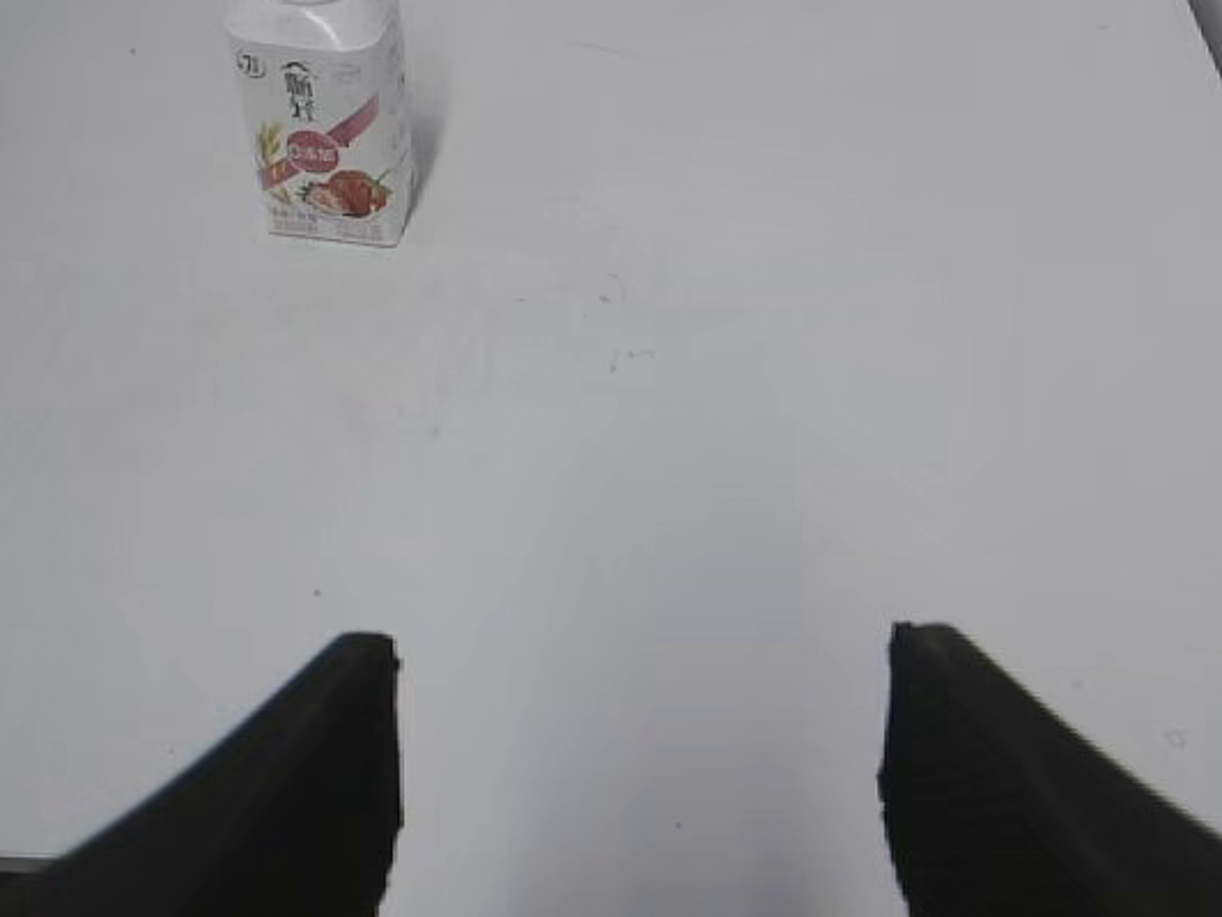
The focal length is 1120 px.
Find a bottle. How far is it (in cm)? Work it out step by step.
Location: (315, 35)
Edges: (248, 113), (408, 99)
Span in pixels = √((408 − 248)² + (113 − 99)²) = 161 px
True span ≈ 5.8 cm
Depth = focal length × true span ÷ span in pixels = 1120 × 5.8 ÷ 161 = 40.3 cm
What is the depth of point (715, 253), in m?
0.49
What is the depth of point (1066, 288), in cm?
49.4
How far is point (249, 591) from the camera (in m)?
0.37
